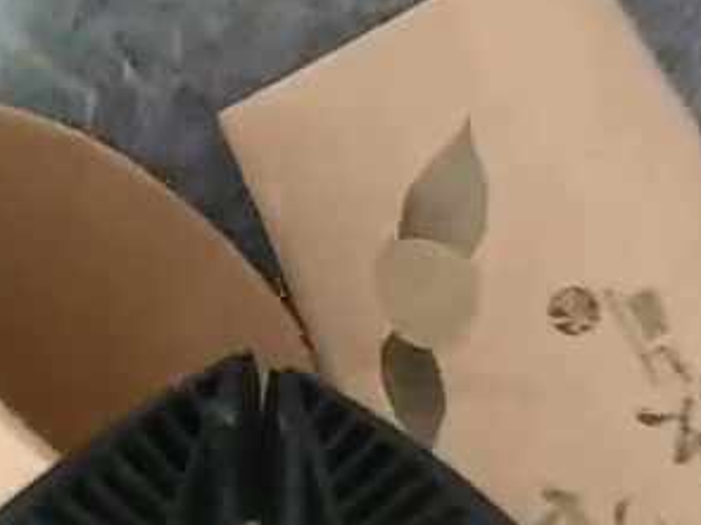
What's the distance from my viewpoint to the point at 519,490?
5.5 in
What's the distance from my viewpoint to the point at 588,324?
5.4 in
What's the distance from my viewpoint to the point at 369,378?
5.8 in
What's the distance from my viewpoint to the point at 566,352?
5.4 in
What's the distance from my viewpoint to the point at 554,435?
5.4 in
